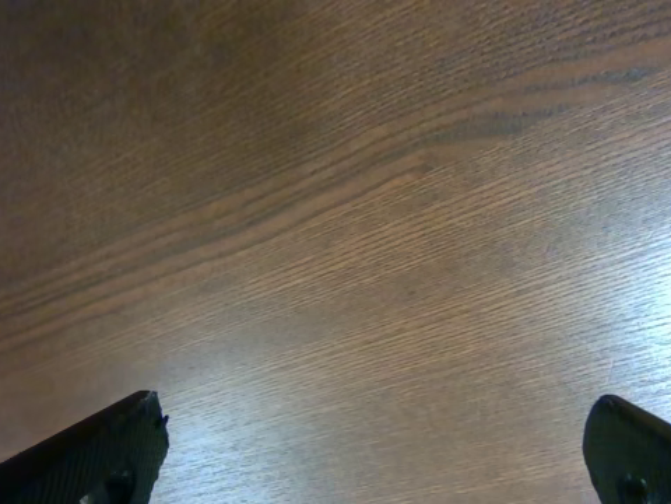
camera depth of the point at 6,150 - 26.1cm.
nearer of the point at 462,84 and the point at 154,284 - The point at 462,84.
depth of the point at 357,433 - 26.2cm.
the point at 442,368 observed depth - 23.7cm.
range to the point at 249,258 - 24.4cm.
